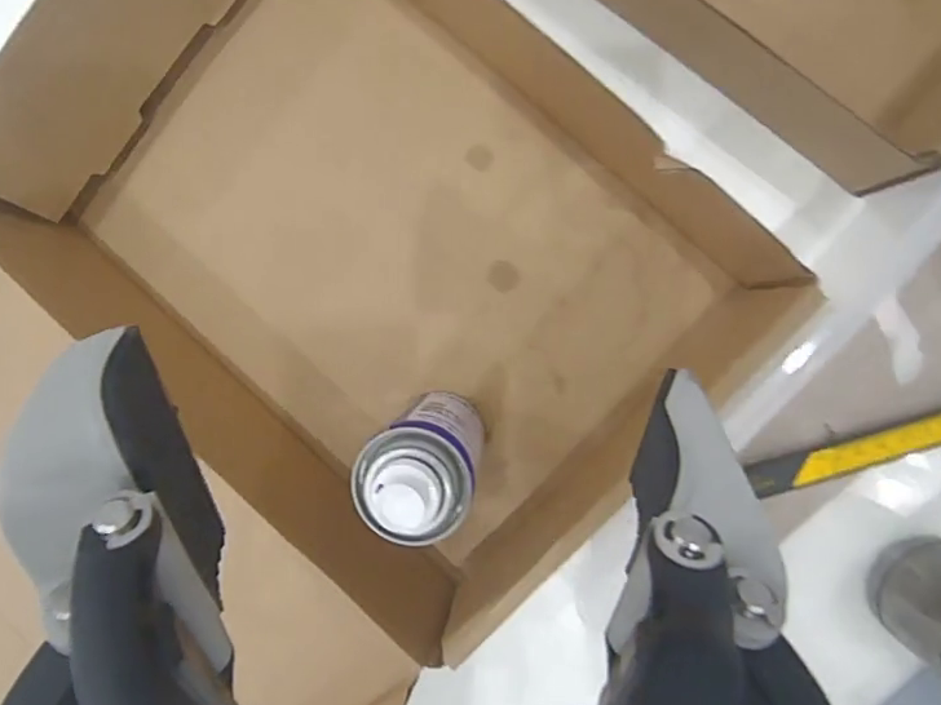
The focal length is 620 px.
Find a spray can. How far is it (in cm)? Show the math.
Pixel: (416, 469)
Opposite edges: (389, 427), (463, 518)
Apparent size = √((463 − 389)² + (518 − 427)²) = 117 px
Physical size ≈ 4.0 cm
Distance = focal length × physical size / apparent size = 620 × 4.0 / 117 = 21.2 cm
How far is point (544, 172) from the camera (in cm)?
29.2
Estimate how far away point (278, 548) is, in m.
0.262
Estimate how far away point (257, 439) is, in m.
0.298
